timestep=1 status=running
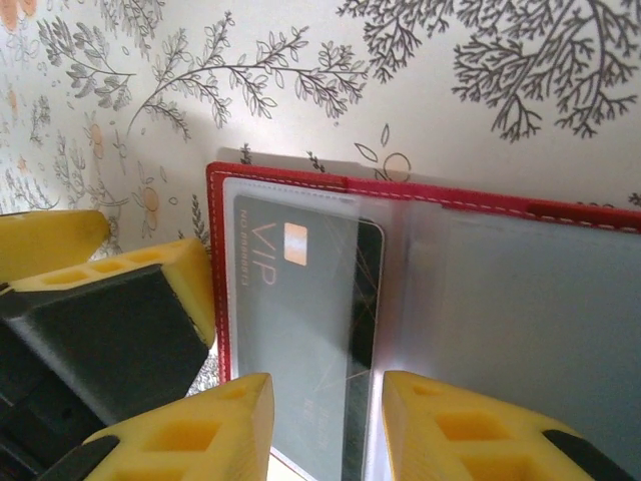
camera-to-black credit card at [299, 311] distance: 119 millimeters
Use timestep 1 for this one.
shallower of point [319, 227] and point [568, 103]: Point [568, 103]
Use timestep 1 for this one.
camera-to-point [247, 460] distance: 66 millimeters
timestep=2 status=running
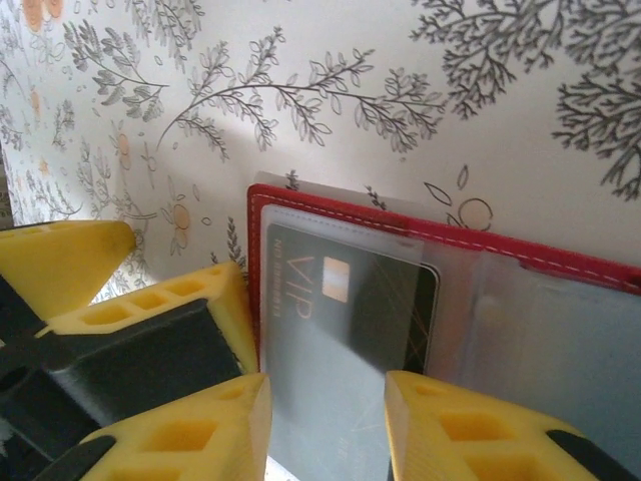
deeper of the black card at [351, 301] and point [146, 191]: Point [146, 191]
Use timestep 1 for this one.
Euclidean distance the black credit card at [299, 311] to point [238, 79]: 75 millimeters
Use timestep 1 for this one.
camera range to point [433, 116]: 86 millimeters
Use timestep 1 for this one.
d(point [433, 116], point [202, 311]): 92 millimeters
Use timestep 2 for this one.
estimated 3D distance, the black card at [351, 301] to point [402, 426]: 36 millimeters
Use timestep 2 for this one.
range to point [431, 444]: 60 millimeters
